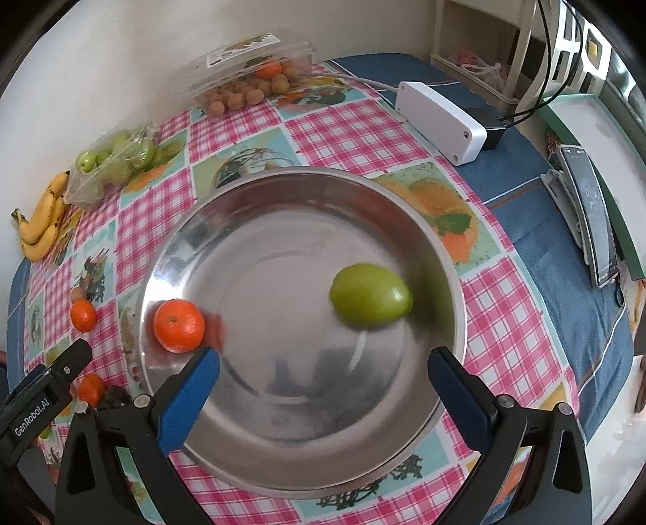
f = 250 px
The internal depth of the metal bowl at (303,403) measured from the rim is 31 millimeters.
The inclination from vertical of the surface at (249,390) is 89°.
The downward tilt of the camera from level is 66°.
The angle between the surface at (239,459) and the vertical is 29°.
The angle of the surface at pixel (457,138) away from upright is 7°.
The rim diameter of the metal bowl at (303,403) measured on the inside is 219 millimeters.
